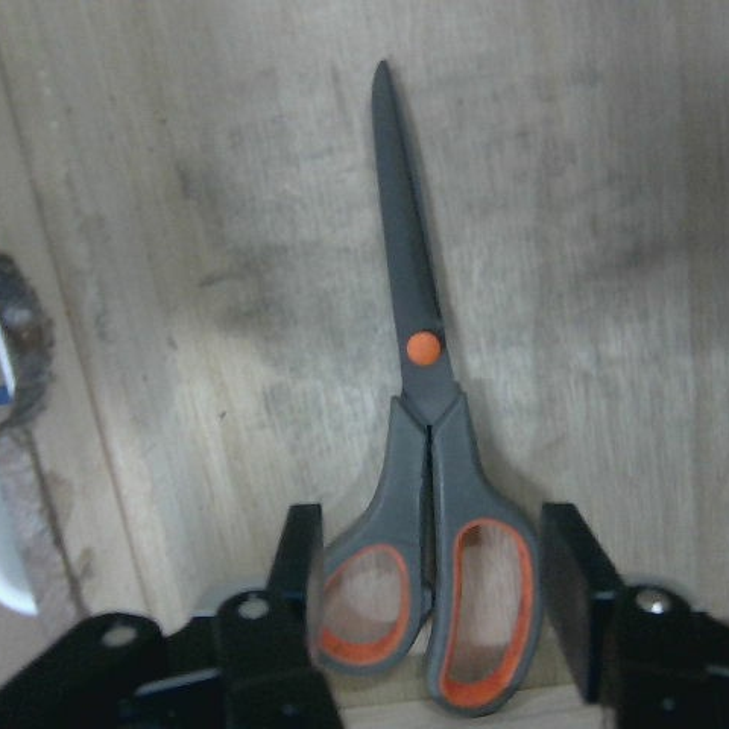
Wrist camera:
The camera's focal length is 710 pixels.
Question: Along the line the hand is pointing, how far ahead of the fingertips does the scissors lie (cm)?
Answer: About 5.4 cm.

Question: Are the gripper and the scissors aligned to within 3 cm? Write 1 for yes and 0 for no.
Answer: 1

